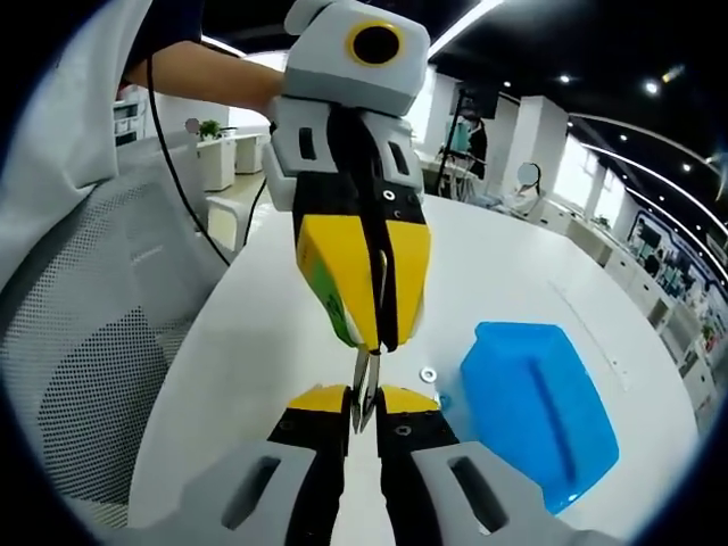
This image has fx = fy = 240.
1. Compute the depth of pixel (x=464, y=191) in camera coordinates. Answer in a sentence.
That's 84.9 in.
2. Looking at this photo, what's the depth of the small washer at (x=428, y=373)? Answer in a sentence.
The depth is 7.8 in.
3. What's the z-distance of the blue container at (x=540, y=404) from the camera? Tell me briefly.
Around 6.7 in.
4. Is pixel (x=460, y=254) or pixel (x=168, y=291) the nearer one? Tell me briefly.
Pixel (x=168, y=291), it seems.
